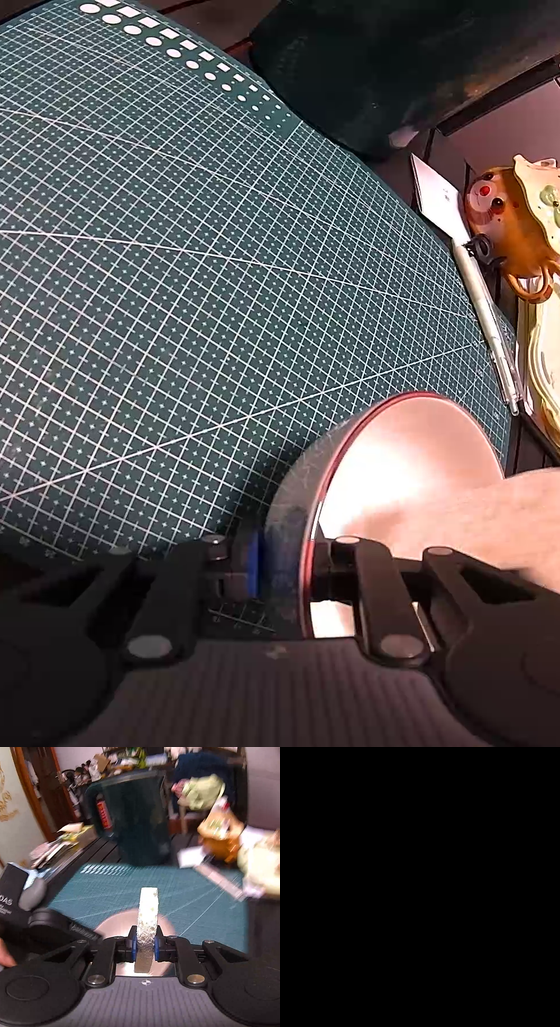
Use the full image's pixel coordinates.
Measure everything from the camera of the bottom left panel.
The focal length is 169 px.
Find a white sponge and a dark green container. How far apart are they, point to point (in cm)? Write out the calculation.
White sponge: at (147, 911), depth ≈ 11.2 cm
Dark green container: at (132, 822), depth ≈ 36.5 cm
Offset in the image plane ≈ 17.1 cm
Depth offset = 36.5 - 11.2 = 25.3 cm
Total distance = sqrt(offset in the image plane^2 + depth offset^2) = sqrt(17.1^2 + 25.3^2) = 30.5 cm
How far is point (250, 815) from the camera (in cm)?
134.1
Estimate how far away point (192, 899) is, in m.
0.299
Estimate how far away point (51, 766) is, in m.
1.702
